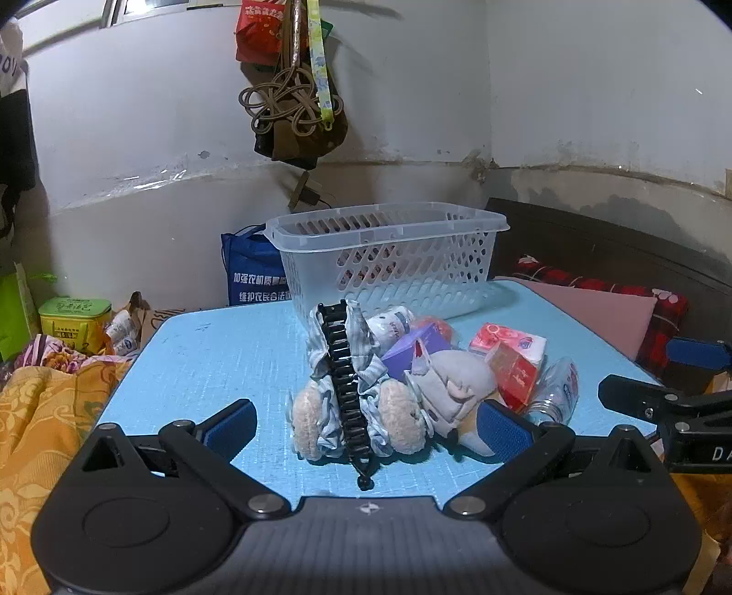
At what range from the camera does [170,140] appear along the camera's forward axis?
2.876ft

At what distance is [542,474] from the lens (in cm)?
6.7

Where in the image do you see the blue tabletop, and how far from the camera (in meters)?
(220, 357), 0.369 meters

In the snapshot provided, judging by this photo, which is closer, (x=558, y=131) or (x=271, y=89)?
(x=271, y=89)

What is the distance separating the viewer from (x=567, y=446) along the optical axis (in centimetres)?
7.7

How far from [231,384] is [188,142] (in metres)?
1.00

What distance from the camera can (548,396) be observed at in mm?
232

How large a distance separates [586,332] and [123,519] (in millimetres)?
477

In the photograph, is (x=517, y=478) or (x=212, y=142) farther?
(x=212, y=142)

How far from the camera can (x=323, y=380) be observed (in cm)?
22.2

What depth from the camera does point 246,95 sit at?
0.78 m

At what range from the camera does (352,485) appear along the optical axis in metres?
0.21

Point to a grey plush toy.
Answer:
(451, 385)

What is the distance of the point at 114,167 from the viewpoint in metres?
0.82

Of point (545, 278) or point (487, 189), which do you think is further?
point (487, 189)

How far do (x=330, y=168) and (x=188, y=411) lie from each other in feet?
3.53

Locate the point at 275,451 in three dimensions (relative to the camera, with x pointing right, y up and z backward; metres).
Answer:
(-0.069, -0.095, -0.242)

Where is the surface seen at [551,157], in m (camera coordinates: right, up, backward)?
(0.719, 0.653, -1.061)

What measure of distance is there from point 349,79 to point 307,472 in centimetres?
129.1
